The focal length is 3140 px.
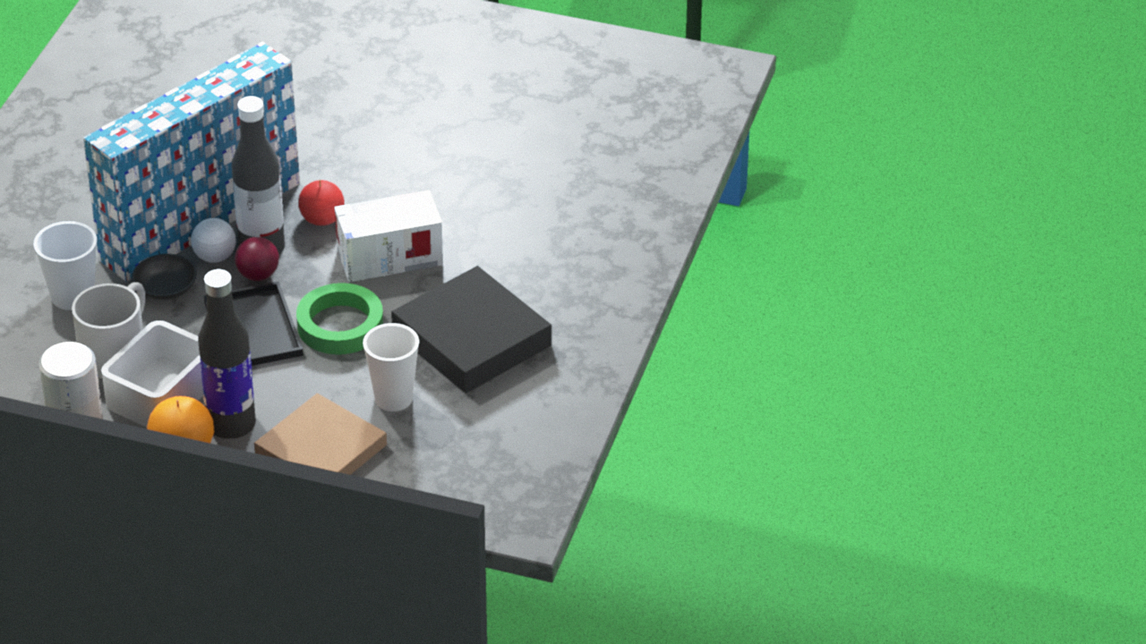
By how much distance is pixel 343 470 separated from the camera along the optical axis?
3.730 metres

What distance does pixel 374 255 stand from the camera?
13.090ft

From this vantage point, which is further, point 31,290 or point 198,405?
point 31,290

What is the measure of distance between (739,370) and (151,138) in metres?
1.592

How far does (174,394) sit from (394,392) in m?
0.265

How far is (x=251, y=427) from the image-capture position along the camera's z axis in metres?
3.801

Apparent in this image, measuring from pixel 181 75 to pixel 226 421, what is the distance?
73.2 cm

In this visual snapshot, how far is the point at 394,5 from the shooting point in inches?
175.35

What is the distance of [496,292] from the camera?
3941 millimetres

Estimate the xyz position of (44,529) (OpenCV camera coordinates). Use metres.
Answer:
(-0.575, 0.225, 3.419)

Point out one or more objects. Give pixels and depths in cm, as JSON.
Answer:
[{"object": "ball", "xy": [213, 240], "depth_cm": 399.7}]

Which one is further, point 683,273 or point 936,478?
point 936,478

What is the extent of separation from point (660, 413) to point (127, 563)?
6.117 feet

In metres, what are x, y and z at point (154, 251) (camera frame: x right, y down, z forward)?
(-0.534, -0.090, 4.015)

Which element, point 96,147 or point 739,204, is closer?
point 96,147

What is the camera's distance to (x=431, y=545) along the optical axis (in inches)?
127.78

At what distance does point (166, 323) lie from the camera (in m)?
3.863

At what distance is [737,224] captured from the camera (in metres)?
5.528
